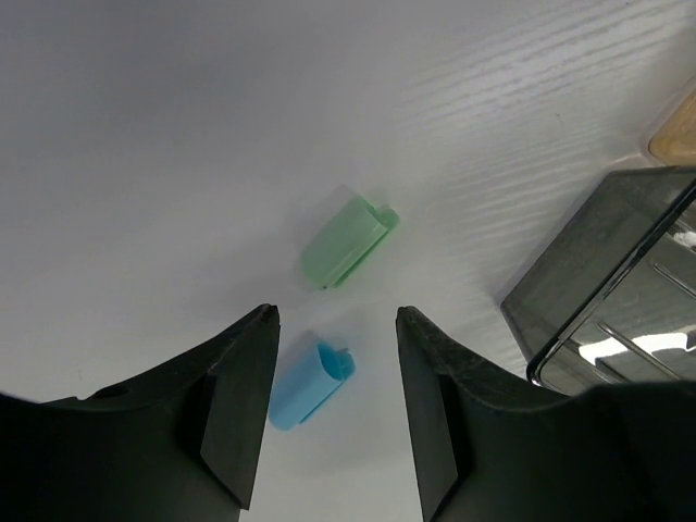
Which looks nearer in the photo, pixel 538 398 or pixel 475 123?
pixel 538 398

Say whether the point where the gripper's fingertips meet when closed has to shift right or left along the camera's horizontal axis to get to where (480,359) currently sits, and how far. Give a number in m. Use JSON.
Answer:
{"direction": "right", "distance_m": 0.035}

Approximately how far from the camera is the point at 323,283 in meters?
0.174

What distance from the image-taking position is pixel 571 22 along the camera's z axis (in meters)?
0.156

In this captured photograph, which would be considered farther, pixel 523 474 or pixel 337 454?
pixel 337 454

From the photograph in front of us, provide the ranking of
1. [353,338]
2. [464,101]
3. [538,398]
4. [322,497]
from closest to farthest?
[538,398]
[464,101]
[353,338]
[322,497]

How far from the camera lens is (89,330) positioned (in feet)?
0.706

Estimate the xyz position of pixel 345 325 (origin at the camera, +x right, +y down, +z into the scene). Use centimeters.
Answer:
(-0.3, 2.7, 19.5)

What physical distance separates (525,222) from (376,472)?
138mm

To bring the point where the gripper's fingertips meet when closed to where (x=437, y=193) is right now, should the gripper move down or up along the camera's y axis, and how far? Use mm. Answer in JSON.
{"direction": "up", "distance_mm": 47}

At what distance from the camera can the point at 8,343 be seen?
0.736 feet

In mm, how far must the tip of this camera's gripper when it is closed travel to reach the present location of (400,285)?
48

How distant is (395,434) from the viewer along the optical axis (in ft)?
0.668

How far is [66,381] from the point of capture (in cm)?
22.4

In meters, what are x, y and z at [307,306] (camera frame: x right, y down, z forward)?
(-0.020, 0.018, 0.196)

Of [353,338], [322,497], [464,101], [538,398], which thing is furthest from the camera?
[322,497]

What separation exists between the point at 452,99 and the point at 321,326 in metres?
0.112

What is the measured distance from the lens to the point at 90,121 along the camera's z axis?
0.191 meters

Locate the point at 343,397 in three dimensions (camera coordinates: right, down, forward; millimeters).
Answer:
(-4, 62, 203)

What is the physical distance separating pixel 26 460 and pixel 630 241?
0.136m

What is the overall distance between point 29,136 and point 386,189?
0.553 ft

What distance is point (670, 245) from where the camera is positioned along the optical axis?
0.548 feet

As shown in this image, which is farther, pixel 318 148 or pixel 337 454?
pixel 337 454

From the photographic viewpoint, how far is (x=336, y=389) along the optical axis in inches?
7.32

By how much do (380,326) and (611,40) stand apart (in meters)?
0.144

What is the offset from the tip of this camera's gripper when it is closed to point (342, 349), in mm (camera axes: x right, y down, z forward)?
(2, 22, 48)
